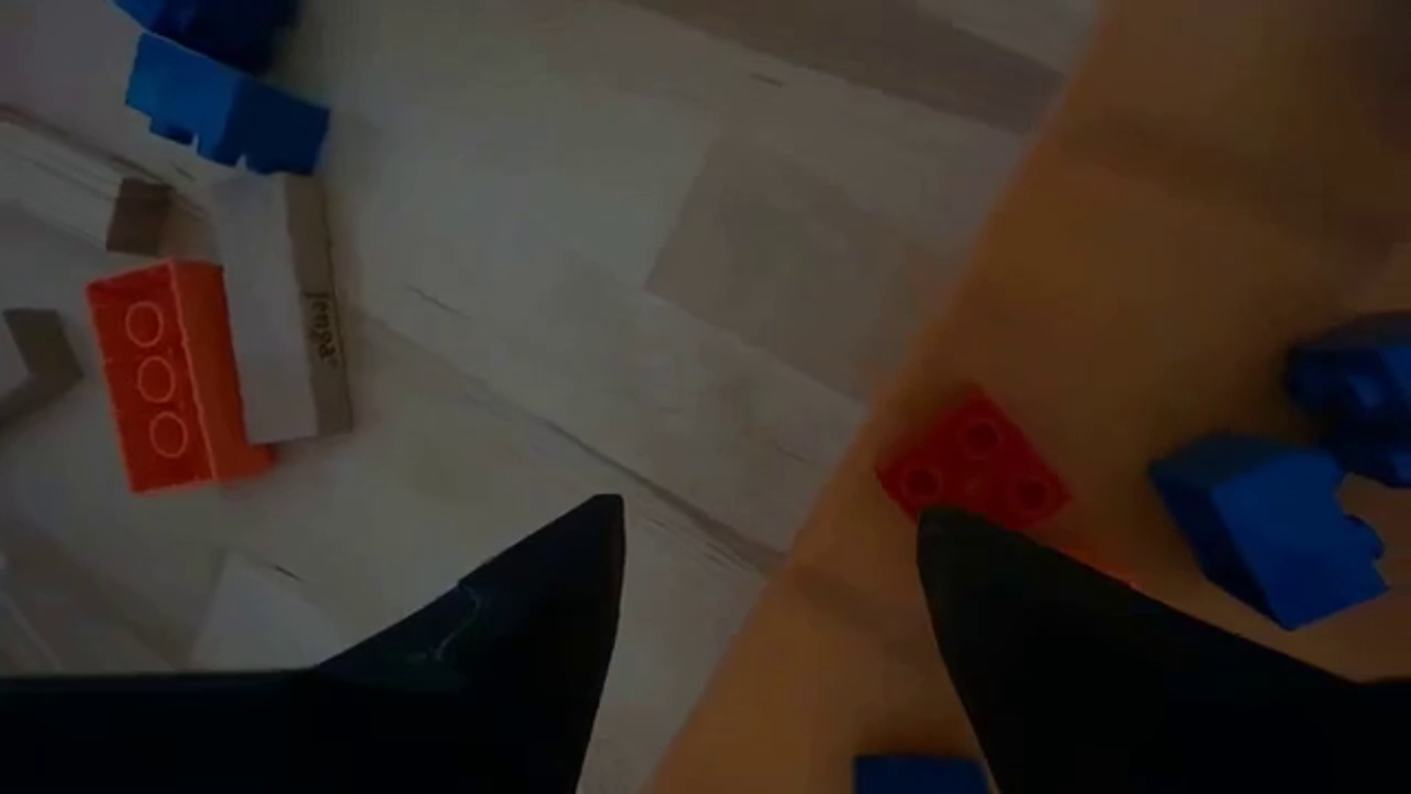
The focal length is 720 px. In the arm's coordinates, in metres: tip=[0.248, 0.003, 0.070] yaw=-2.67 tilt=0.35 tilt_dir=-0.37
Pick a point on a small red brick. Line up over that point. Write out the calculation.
Small red brick: pixel (971, 473)
Where the gripper would land: (825, 441)
Offset right in the picture: about 0.035 m
Offset up in the picture: about -0.003 m
Picture right, in the arm's axes = (cos(yaw), sin(yaw)) = (cos(-2.67), sin(-2.67)) = (-0.891, -0.454)
Picture up, in the arm's axes = (-sin(yaw), cos(yaw)) = (0.454, -0.891)
Move = offset right * picture right + offset up * picture up = 0.035 * (-0.891, -0.454) + (-0.003) * (0.454, -0.891) = (-0.033, -0.013) m
New position = tip + move = (0.248, 0.003) + (-0.033, -0.013) = (0.215, -0.010) m
Distance to move = sqrt((-0.033)^2 + (-0.013)^2) = 0.035 m
Lined up before moving (within 0.02 m)? 0.035 >= 0.02, so no
